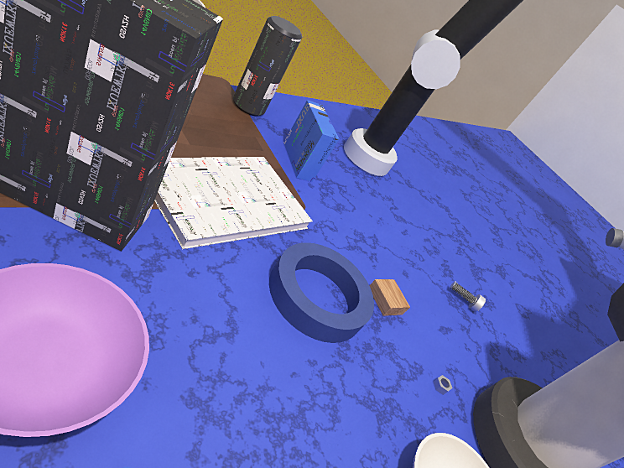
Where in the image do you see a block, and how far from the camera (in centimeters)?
(388, 297), 53.0 centimeters

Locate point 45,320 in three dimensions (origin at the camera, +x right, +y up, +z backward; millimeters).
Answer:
(-192, -63, -336)

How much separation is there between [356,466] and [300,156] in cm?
39.8

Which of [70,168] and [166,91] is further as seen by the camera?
[70,168]

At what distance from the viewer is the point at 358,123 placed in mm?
885

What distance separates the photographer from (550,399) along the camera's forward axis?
43.8 cm

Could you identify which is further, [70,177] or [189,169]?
[189,169]

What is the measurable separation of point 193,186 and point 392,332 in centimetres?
27.0

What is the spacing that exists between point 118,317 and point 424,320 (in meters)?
0.35

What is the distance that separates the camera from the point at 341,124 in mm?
845

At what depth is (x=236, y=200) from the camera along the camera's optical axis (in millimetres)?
524

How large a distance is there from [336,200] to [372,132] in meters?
0.15

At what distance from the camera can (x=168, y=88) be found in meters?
0.32

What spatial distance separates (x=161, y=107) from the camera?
12.88 inches

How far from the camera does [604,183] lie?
4.071 ft

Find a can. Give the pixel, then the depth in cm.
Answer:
(267,65), 65.2 cm

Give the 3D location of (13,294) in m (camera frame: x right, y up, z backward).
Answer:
(-0.210, -0.043, -0.326)

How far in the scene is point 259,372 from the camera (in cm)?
39.8

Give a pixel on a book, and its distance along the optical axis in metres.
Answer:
(226, 200), 0.514 metres

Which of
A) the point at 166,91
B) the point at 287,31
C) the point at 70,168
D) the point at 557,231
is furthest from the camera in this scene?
the point at 557,231
